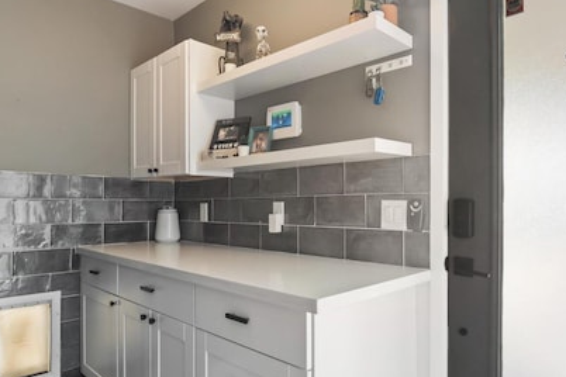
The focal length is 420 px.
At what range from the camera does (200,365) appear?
5.31ft

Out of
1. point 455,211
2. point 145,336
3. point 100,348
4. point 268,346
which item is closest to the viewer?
point 268,346

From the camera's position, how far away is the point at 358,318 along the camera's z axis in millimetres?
1357

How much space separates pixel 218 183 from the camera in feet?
9.20

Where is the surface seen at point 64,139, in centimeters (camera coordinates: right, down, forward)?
(-142, -31, 280)

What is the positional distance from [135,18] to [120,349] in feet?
7.53

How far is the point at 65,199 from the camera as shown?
2752 mm

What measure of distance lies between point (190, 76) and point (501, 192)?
1842 mm

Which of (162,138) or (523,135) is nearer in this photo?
(523,135)

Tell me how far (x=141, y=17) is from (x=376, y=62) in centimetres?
208

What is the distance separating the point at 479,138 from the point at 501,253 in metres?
0.43

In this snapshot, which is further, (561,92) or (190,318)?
(190,318)

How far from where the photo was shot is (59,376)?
2671 mm

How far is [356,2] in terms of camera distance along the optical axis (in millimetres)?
1791

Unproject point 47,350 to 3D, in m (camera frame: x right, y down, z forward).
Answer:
(-1.47, 1.02, 2.66)

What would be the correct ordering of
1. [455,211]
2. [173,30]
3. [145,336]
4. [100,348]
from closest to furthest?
[455,211] → [145,336] → [100,348] → [173,30]

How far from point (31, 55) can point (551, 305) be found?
3072 millimetres

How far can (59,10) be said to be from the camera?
2.82 metres

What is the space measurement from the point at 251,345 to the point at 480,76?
1.28m

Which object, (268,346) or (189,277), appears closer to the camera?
(268,346)

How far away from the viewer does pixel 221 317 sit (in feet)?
5.02

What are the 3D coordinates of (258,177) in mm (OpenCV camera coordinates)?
(-141, -60, 2492)

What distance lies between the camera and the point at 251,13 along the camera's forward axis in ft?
8.48
